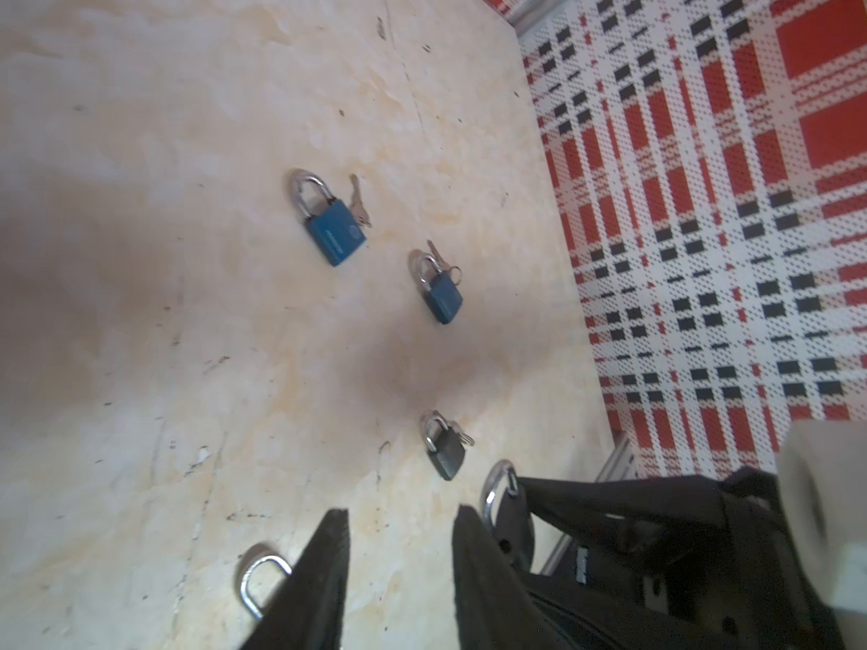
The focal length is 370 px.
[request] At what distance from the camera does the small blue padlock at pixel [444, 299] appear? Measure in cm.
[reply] About 34.1 cm.
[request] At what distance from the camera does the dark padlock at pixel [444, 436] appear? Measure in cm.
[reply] About 31.5 cm.
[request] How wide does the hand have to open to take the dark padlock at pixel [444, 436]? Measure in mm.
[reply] About 49 mm.
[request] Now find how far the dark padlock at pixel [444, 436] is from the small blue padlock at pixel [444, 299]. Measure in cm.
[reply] About 11.5 cm.
